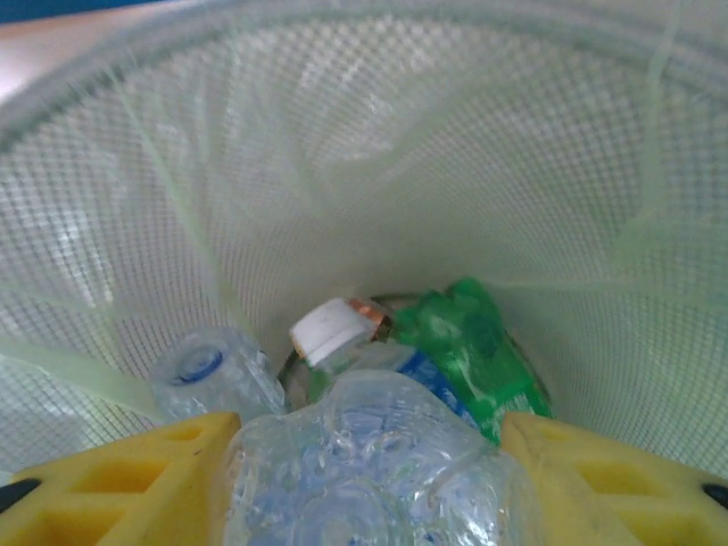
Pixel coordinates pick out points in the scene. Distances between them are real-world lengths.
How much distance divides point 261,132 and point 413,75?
0.047m

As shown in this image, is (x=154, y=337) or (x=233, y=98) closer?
(x=233, y=98)

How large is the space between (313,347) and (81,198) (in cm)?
10.5

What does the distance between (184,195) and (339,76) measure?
2.48 inches

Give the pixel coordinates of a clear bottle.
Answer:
[212, 370]

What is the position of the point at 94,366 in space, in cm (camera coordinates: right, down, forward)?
(-9.9, 3.5, 16.4)

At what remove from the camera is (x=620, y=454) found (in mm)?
72

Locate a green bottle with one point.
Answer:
(478, 341)

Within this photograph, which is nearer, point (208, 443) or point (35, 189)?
point (208, 443)

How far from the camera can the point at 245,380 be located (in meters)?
0.203

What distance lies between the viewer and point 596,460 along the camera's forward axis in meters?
0.071

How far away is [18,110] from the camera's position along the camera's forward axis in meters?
0.102

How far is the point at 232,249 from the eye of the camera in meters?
0.178

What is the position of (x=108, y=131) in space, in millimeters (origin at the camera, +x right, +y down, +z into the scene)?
(-64, -36, 112)

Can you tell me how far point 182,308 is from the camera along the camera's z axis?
0.608 feet

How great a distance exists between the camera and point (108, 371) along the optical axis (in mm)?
170

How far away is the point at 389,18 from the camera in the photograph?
106 mm

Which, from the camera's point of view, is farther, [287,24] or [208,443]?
[287,24]

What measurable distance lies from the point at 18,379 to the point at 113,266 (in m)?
0.046
